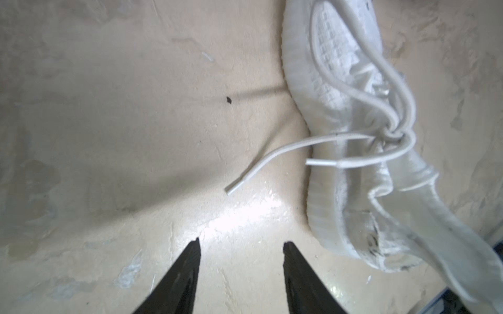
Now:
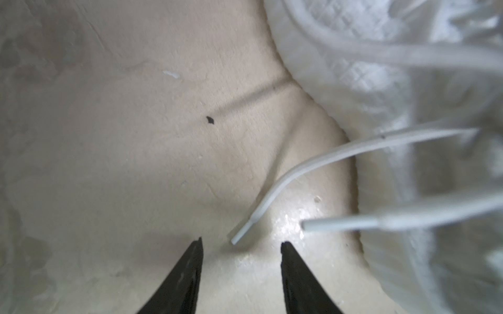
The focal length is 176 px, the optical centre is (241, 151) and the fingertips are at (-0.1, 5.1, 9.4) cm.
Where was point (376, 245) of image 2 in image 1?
[316, 203]
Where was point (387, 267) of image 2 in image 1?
[320, 217]
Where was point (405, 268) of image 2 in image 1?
[330, 214]
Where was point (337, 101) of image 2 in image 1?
[315, 110]
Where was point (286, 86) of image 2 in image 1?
[282, 92]
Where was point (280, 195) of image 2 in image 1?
[265, 165]
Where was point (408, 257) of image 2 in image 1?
[333, 207]
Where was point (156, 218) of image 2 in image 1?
[170, 166]
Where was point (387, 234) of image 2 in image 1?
[324, 195]
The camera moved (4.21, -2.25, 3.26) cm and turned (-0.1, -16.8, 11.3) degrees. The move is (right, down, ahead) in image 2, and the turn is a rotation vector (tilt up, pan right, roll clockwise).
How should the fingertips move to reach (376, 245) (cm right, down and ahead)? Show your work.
Match in image 1: (316, 203)
Lens distortion: small
Corrected for the turn = (316, 203) rotated by (0.1, 16.8, -11.3) degrees = (399, 189)
Disparity in y = 189 - 245 = -56 px
Pixels from centre = 189 - 151 = 38 px
Depth = (focal length · move down - pixels from centre · move ahead) / disparity = (176 · (-2.25) - 38 · 3.26) / (-56) = (-396 - 123.88) / (-56) = -519.88 / (-56) = 9.3 cm
Right of the camera ≈ 7.2 cm
Down from the camera ≈ 4.7 cm
Offset = (right, down, depth) - fingertips = (7.2, 4.7, 9.3) - (-0.1, 5.1, 9.4) = (7.3, -0.4, -0.1) cm
If I closed now, would that point be between the fingertips? no
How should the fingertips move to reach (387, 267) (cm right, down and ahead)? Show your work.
Match in image 1: (320, 217)
Lens distortion: small
Corrected for the turn = (320, 217) rotated by (0.1, 16.8, -11.3) degrees = (409, 205)
Disparity in y = 205 - 267 = -62 px
Pixels from centre = 205 - 151 = 54 px
Depth = (focal length · move down - pixels from centre · move ahead) / disparity = (176 · (-2.25) - 54 · 3.26) / (-62) = (-396 - 176.04) / (-62) = -572.04 / (-62) = 9.2 cm
Right of the camera ≈ 7.7 cm
Down from the camera ≈ 5.7 cm
Offset = (right, down, depth) - fingertips = (7.7, 5.7, 9.2) - (-0.1, 5.1, 9.4) = (7.8, 0.6, -0.2) cm
If I closed now, would that point be between the fingertips? no
